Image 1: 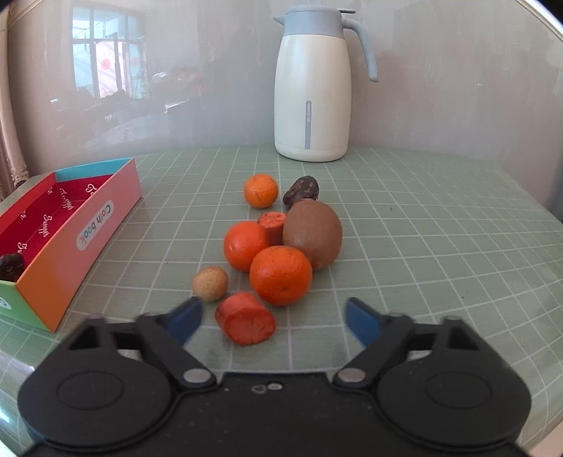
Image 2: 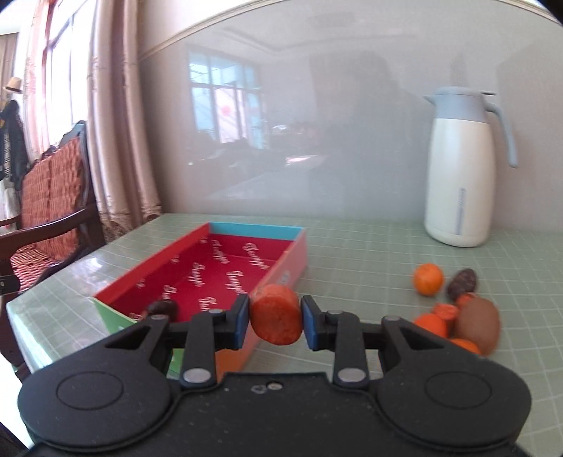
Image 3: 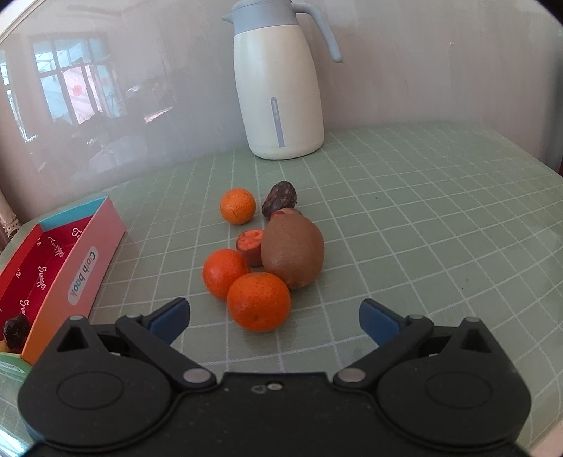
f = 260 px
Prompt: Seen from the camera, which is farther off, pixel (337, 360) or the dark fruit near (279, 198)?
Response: The dark fruit near (279, 198).

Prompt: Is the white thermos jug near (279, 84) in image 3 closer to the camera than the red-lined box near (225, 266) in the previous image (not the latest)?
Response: Yes.

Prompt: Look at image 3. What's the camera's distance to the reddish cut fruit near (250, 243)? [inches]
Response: 8.8 in.

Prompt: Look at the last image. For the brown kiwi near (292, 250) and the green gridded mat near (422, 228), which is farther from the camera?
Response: The green gridded mat.

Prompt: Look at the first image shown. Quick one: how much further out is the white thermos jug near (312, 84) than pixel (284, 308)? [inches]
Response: 6.2 in.

